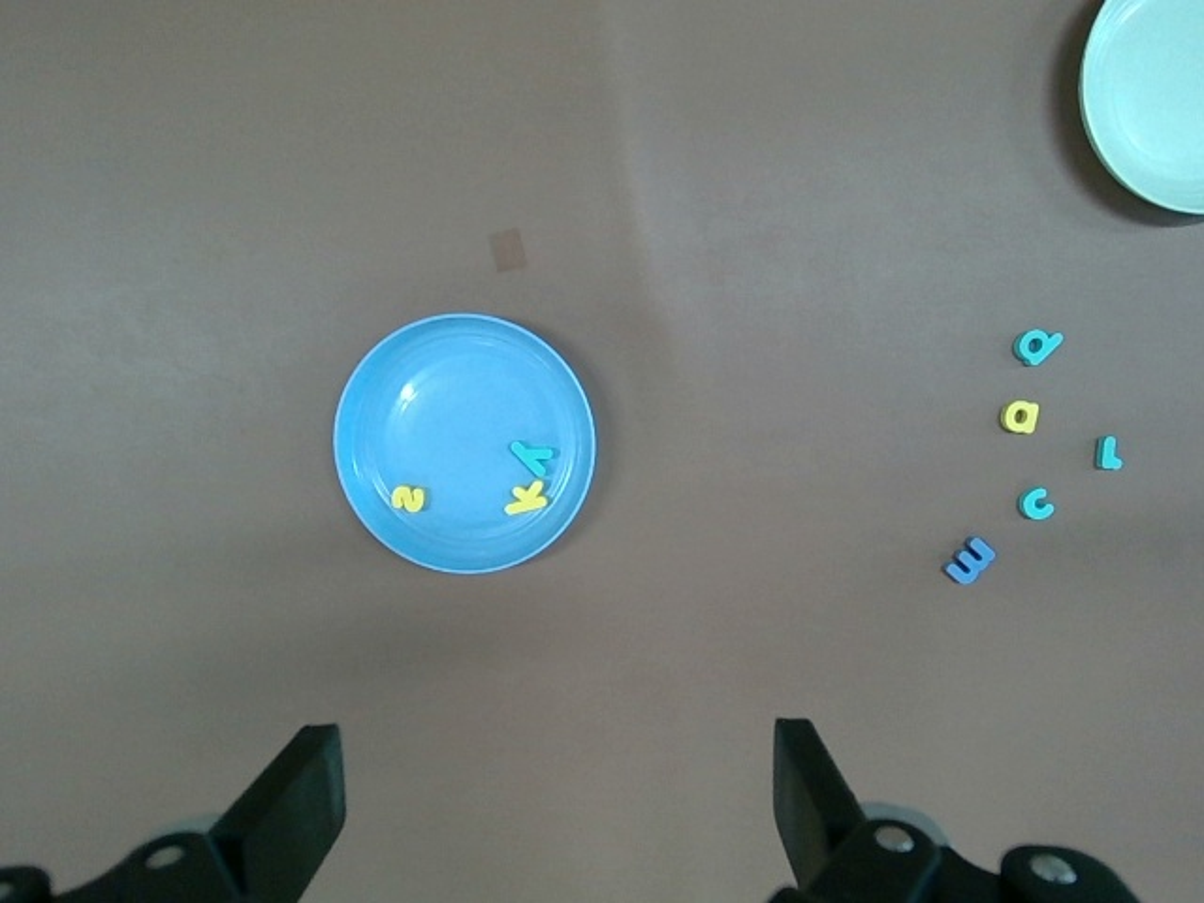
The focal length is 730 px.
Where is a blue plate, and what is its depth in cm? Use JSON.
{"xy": [461, 412], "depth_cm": 56.9}
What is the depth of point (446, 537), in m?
0.578
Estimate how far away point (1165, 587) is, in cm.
59.2
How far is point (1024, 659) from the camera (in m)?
0.600
